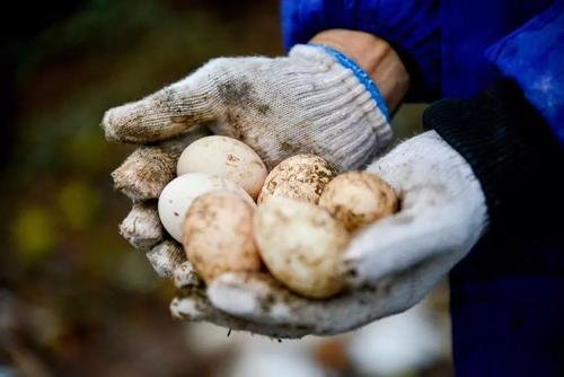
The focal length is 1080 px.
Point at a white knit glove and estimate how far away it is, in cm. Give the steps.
Location: (370, 255)
Edges: (181, 316), (478, 187)
Apparent span = √((478 - 181)² + (316 - 187)²) = 324 px
Physical span ≈ 16.9 cm
Distance = focal length × physical span / apparent span = 1080 × 16.9 / 324 = 56.3 cm
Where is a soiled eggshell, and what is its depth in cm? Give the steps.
Location: (300, 245)
Edges: (267, 200), (336, 292)
Apparent span = √((336 - 267)² + (292 - 200)²) = 115 px
Physical span ≈ 6.0 cm
Distance = focal length × physical span / apparent span = 1080 × 6.0 / 115 = 56.3 cm
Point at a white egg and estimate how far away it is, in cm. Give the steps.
Location: (187, 194)
Edges: (159, 212), (230, 181)
Apparent span = √((230 - 159)² + (212 - 181)²) = 77 px
Physical span ≈ 4.6 cm
Distance = focal length × physical span / apparent span = 1080 × 4.6 / 77 = 64.5 cm
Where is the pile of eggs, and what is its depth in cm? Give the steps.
Location: (269, 212)
Edges: (160, 199), (393, 212)
Apparent span = √((393 - 160)² + (212 - 199)²) = 233 px
Physical span ≈ 12.8 cm
Distance = focal length × physical span / apparent span = 1080 × 12.8 / 233 = 59.3 cm
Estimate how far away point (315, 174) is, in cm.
65.5
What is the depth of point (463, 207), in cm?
56.5
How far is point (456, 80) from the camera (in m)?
0.66
